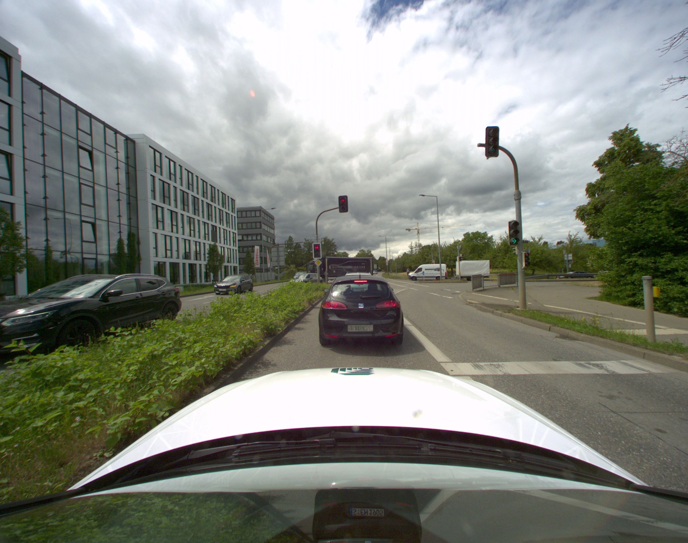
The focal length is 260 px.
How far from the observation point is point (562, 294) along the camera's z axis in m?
14.0

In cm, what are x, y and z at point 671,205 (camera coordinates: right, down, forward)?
(1037, -206, 827)

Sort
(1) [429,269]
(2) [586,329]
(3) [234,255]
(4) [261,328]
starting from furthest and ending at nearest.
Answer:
(3) [234,255] > (1) [429,269] > (2) [586,329] > (4) [261,328]

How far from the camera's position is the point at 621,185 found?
992 centimetres

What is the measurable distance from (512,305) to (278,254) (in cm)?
3755

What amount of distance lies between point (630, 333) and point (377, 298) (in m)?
5.34

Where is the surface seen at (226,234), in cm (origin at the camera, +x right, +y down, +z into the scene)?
(-2417, -684, 5080)

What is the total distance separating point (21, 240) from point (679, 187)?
100 feet

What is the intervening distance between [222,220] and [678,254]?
5471 cm

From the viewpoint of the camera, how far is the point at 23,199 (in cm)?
1880

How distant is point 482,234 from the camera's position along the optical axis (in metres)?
61.2

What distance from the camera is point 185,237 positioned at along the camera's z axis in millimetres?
37706

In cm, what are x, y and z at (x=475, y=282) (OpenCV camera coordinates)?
(833, 80, 1695)

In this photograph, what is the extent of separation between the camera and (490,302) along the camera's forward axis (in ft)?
36.4

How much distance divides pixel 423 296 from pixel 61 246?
36163 millimetres

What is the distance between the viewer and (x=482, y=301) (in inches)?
437

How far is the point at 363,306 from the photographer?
4699 mm

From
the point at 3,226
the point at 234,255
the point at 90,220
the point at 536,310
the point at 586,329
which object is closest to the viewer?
the point at 586,329

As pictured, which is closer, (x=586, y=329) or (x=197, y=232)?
(x=586, y=329)

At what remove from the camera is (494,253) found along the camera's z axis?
4925 centimetres

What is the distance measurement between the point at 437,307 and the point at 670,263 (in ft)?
23.4

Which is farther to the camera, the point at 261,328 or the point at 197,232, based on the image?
the point at 197,232

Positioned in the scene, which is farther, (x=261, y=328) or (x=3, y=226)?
(x=3, y=226)
